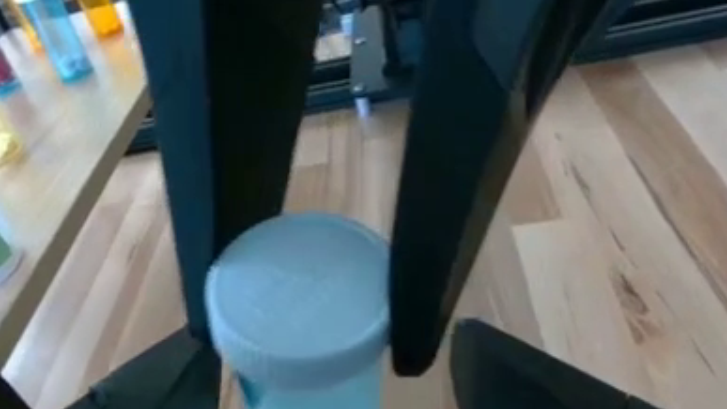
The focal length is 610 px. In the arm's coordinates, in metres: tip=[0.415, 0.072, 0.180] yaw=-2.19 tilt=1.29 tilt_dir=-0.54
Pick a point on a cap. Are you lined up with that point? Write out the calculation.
Cap: pixel (299, 274)
Going straight down, the gripper lands at: (349, 347)
Offset right in the image ≈ -0.002 m
Offset up in the image ≈ -0.010 m, after correcting for the viewing angle (in raw pixels, the point is above the landing spot)
Image right, in the arm's axes = (cos(yaw), sin(yaw)) = (cos(-2.19), sin(-2.19)) = (-0.580, -0.814)
Image up, in the arm's axes = (-sin(yaw), cos(yaw)) = (0.814, -0.580)
Move = offset right × image right + offset up × image up = -0.002 × (-0.580, -0.814) + (-0.010) × (0.814, -0.580) = (-0.007, 0.007) m
New position = tip + move = (0.415, 0.072) + (-0.007, 0.007) = (0.408, 0.079) m
Distance to move = √((-0.007)² + 0.007²) = 0.010 m
Lined up (within 0.02 m)? 0.010 < 0.02, so yes
